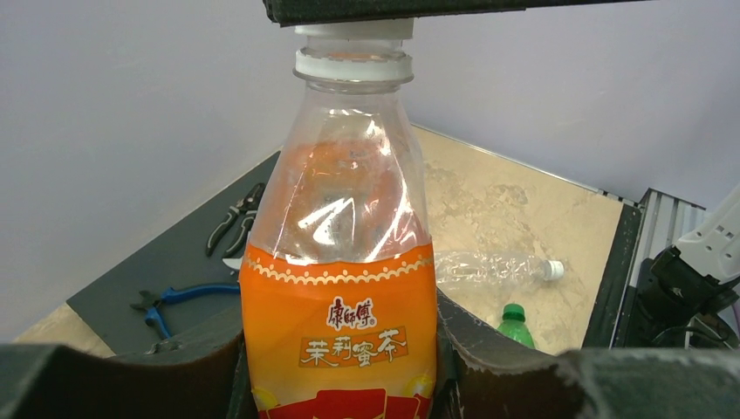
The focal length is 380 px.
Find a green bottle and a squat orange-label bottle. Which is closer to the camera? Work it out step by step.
Green bottle: pixel (515, 327), depth ≈ 52.6 cm
Squat orange-label bottle: pixel (340, 326), depth ≈ 7.7 cm
Compare the depths: 7.7 < 52.6
Answer: squat orange-label bottle
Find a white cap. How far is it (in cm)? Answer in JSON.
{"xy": [556, 265], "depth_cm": 59.4}
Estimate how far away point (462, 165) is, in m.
0.82
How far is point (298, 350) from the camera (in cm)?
7.0
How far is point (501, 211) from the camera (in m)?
0.73
